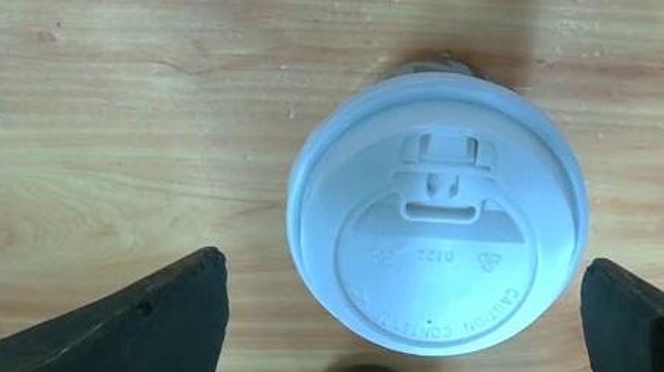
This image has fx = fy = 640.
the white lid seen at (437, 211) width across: 8.4 centimetres
